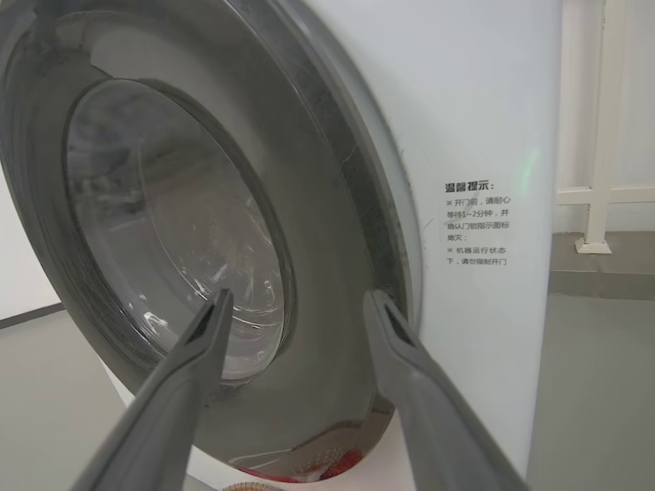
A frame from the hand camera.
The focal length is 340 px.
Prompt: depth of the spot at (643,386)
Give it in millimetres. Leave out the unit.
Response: 650

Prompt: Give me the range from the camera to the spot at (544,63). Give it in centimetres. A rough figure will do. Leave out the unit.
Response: 16

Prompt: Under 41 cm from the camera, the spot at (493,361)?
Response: yes

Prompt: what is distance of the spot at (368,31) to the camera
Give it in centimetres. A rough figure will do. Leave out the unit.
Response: 18

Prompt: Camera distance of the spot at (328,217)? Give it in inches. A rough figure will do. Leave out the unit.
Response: 7

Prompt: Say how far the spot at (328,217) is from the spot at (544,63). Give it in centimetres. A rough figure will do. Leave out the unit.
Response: 11

